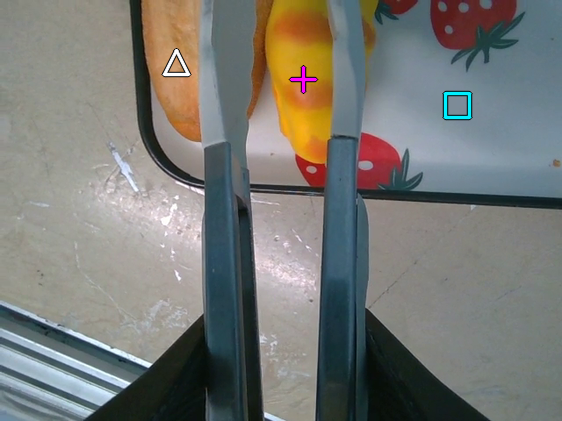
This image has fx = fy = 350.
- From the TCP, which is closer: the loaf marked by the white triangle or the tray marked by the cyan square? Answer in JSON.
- {"answer": "loaf"}
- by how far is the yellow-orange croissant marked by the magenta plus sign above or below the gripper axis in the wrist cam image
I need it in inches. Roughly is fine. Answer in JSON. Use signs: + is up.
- {"up_in": 2}
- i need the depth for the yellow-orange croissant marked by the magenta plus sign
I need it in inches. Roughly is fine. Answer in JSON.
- {"answer_in": 7}
